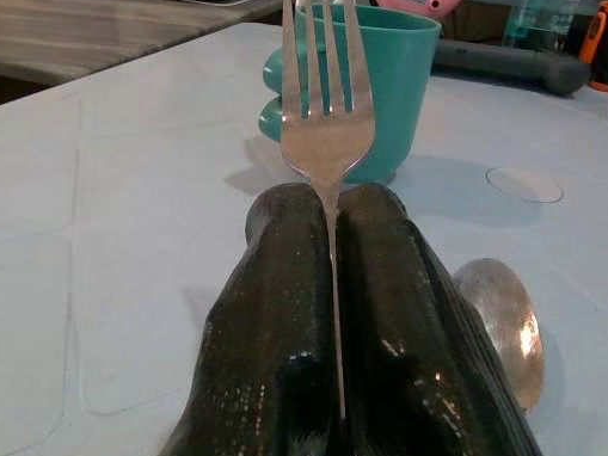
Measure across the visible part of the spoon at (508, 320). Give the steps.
True span ≈ 4.9 cm
Edges: (476, 259), (543, 385)
Span in the image = sqrt((543 - 476)^2 + (385 - 259)^2) = 143 px
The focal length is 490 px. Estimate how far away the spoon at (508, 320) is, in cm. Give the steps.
Depth = focal length * true span / span in the image = 490 * 4.9 / 143 = 16.8 cm
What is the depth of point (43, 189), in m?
0.256
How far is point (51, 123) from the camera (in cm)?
33.4
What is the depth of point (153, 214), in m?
0.243
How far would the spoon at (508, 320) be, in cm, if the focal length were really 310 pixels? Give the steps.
Depth = focal length * true span / span in the image = 310 * 4.9 / 143 = 10.6 cm
